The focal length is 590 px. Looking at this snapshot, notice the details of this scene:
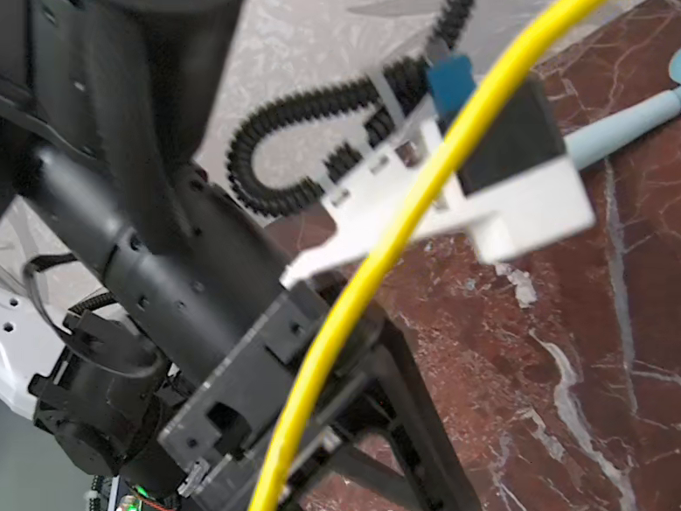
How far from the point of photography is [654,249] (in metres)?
0.409

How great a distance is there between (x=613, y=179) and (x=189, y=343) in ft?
1.190

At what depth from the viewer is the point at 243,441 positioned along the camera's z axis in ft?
0.556

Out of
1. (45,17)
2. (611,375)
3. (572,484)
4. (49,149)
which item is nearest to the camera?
(45,17)

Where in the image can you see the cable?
[342, 325]

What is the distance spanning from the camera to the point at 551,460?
0.345m

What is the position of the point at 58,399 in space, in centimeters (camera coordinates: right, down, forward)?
(-17.8, 8.4, 33.7)

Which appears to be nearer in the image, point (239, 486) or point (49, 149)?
point (239, 486)

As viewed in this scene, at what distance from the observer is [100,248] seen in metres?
0.193

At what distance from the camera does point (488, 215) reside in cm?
19.0

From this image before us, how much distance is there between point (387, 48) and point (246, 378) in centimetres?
51.7

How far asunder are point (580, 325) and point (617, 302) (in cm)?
2.3

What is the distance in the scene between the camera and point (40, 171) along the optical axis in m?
0.194

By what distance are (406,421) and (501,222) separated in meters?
0.063

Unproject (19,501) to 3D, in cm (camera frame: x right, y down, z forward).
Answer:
(-32.3, 23.3, 52.4)

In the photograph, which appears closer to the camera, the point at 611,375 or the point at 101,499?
the point at 611,375

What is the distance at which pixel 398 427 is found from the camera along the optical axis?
0.166 m

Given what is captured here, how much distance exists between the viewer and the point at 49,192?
0.637 ft
